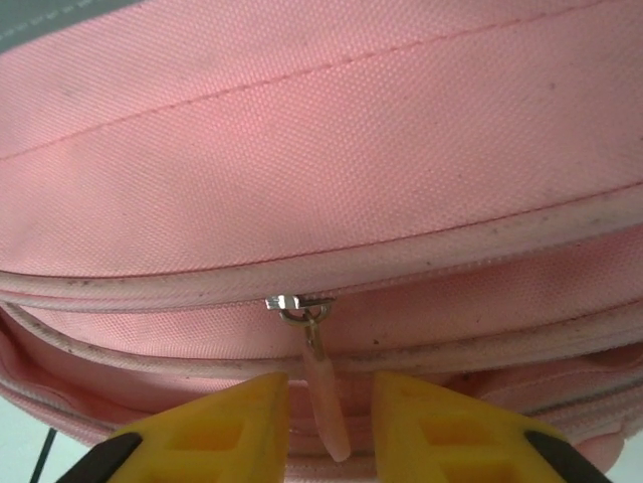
Question: Give me the range from the camera to the metal slider at [289, 302]. (in cm)
Answer: Roughly 7.9 centimeters.

Question: Next, the distance between the surface at [63, 128] and the metal slider at [289, 302]. (in cm)
Answer: About 5.9 centimeters, straight-line.

Question: How far is the surface at [71, 145] to the surface at [209, 205]? (in cm)
Answer: Estimated: 3.3 centimeters.

